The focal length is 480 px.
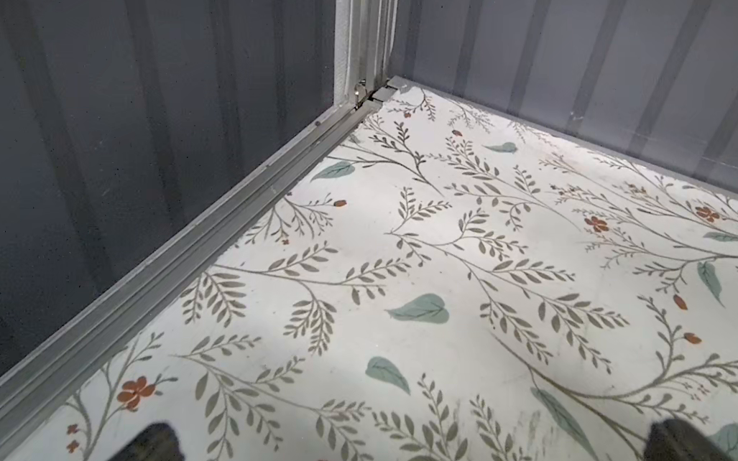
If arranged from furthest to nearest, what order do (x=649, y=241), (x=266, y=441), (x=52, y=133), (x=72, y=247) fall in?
(x=649, y=241)
(x=72, y=247)
(x=52, y=133)
(x=266, y=441)

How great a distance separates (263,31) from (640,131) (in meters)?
0.317

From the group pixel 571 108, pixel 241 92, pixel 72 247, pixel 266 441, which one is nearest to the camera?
pixel 266 441

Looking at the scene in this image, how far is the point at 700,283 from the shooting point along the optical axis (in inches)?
11.11

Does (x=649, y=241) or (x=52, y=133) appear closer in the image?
(x=52, y=133)

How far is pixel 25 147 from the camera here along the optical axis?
232 mm

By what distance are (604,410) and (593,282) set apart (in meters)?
0.075

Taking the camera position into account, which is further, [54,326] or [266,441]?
[54,326]

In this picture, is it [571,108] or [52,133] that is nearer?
[52,133]

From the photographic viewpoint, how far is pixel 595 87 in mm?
387

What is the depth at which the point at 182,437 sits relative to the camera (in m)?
0.209

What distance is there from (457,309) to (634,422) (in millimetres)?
94

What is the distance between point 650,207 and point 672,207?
1.8cm

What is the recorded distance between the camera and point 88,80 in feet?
0.797

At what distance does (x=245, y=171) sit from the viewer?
0.385 m

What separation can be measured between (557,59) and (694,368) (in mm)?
248

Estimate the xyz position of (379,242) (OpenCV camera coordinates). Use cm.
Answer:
(0.8, 0.5, 28.9)

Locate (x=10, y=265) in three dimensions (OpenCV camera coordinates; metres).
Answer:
(-0.170, 0.013, 0.251)

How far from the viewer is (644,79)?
365 millimetres

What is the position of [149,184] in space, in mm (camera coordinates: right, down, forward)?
(-132, -28, 308)

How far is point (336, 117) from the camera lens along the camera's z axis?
0.424 m

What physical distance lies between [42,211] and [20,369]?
0.081m

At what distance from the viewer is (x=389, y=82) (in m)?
0.455
